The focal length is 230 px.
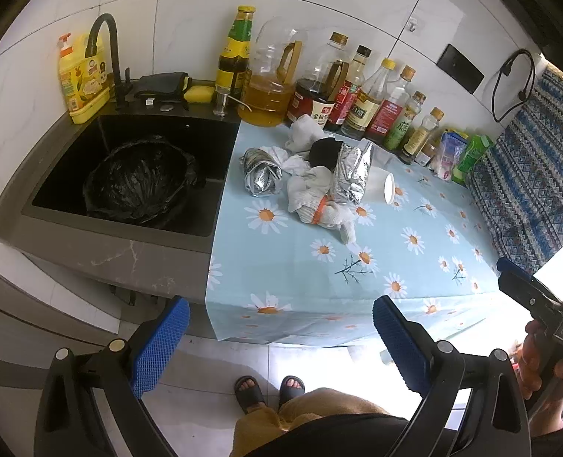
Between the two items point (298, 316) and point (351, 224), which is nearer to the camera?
point (298, 316)

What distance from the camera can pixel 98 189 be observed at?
385 mm

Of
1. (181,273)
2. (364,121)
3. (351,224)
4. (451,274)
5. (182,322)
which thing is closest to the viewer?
(182,322)

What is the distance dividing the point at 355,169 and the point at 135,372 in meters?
0.336

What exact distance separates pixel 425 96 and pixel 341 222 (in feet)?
1.553

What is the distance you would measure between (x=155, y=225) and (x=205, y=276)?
189mm

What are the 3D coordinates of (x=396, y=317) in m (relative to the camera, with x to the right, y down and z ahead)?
(0.049, 0.038, 0.085)

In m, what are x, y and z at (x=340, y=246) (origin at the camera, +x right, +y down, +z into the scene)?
(0.095, 0.029, 0.358)

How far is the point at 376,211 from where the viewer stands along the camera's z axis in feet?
1.409

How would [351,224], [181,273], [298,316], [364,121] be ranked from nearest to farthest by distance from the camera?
[181,273], [298,316], [351,224], [364,121]

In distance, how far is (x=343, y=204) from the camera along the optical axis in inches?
13.69

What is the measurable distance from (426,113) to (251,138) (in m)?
0.531

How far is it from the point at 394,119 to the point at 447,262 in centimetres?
39.2

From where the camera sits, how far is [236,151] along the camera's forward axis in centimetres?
41.4

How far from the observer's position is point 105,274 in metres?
0.237

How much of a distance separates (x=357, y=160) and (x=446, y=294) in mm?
329

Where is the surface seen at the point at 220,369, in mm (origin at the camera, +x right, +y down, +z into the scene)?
(-292, 666, 908)

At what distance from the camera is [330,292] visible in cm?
31.1

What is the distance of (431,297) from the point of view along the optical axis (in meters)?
0.351

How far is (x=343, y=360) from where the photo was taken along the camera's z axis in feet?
3.570

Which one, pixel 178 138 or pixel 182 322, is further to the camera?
pixel 178 138

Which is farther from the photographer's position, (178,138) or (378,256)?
(178,138)

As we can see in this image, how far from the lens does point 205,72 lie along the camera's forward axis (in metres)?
0.478
